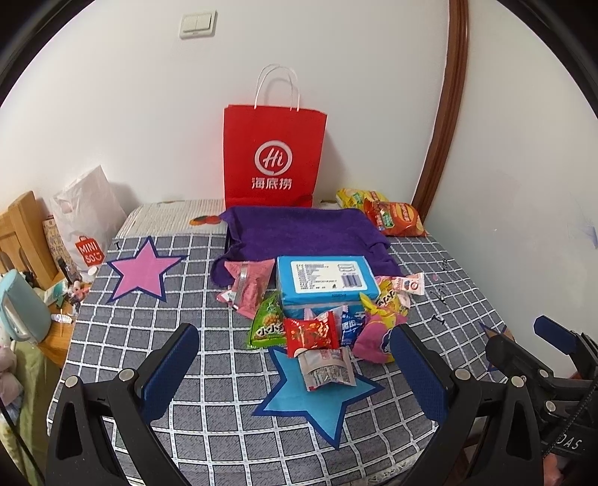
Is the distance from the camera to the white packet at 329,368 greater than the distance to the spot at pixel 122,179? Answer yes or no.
No

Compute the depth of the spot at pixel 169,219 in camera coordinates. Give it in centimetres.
51.9 centimetres

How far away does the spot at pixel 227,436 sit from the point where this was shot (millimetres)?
200 millimetres

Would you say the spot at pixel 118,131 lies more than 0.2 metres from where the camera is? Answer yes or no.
Yes

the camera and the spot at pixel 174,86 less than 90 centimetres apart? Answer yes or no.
Yes

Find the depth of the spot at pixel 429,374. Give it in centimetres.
6.7 centimetres

